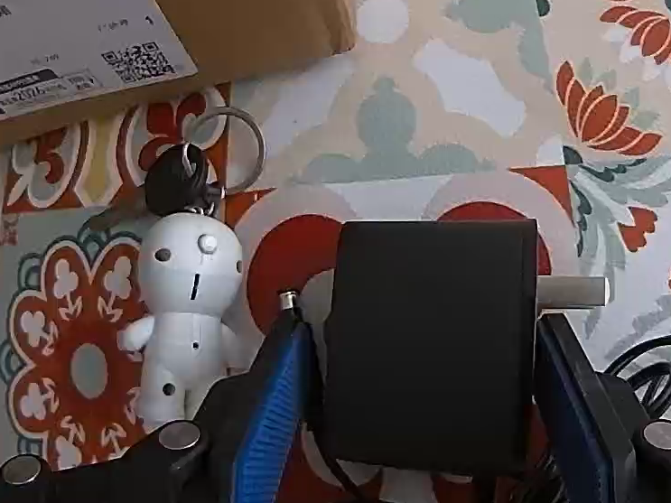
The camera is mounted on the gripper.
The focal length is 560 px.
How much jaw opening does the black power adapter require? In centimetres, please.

Maybe 4.0 cm.

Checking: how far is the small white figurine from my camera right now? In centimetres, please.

It's 11.9 cm away.

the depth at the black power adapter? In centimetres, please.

It's 10.4 cm away.

